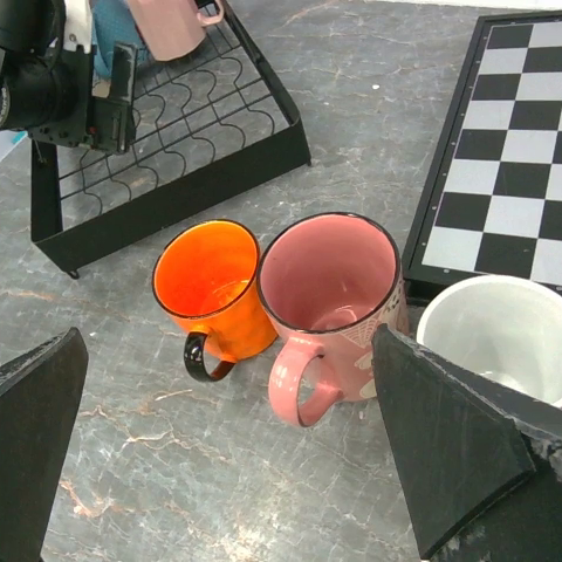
> To widen the gripper's gap from the checkerboard located at (547, 196), is a move to the left or to the right needed?
left
> Which horizontal direction in the frame should the gripper slide to line up with the coral-patterned cup located at (329, 264)?
right
> Pick the checkerboard located at (547, 196) as your reference: is the orange cup located at (205, 292) to the left or to the right in the frame?
left
> To place the checkerboard located at (547, 196) at the orange cup located at (205, 292), would a person move it down or up in the picture?
down
